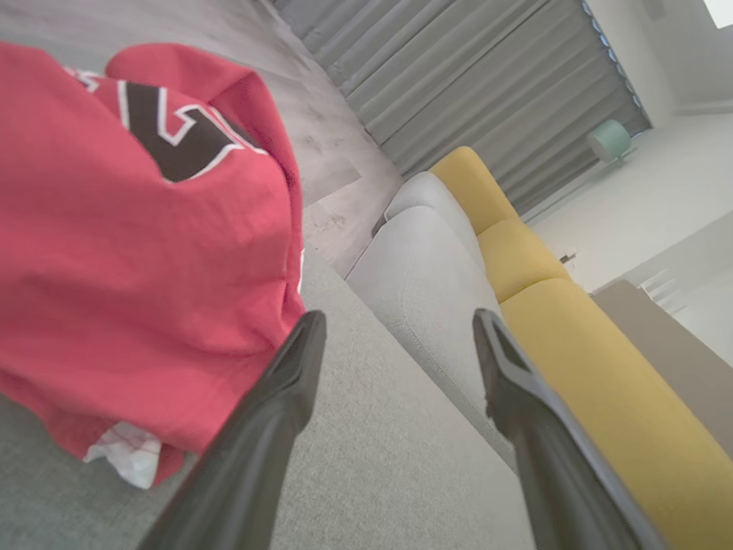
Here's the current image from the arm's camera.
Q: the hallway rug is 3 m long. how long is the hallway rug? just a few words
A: 3 m long
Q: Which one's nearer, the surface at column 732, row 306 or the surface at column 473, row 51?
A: The surface at column 732, row 306 is closer to the camera.
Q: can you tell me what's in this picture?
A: a gripper is reaching over a grey sofa with a crumpled red piece of fabric on it, with yellow cushions on one side and grey curtains in the background.
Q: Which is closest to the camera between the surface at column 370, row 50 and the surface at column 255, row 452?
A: The surface at column 255, row 452 is closest.
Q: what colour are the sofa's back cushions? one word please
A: yellow
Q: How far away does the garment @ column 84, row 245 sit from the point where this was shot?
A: About 137 mm from the camera.
